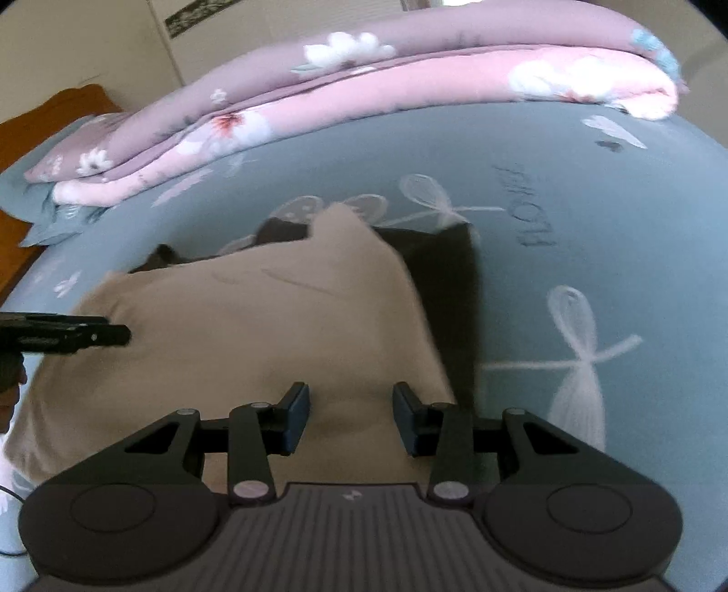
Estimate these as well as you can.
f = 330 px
camera distance: pixel column 432, row 256 less than pixel column 119, row 236?
Yep
I want to know how far pixel column 260, row 338 is from the camera. In cm, please.
18.7
What's the distance to pixel column 450, row 300 from the camera position, in cm?
18.9
Is it more than 6 cm from the camera to pixel column 346, row 474?
Yep
Which of pixel column 199, row 171 and pixel column 388, row 292 is the camera farther from?
pixel column 199, row 171
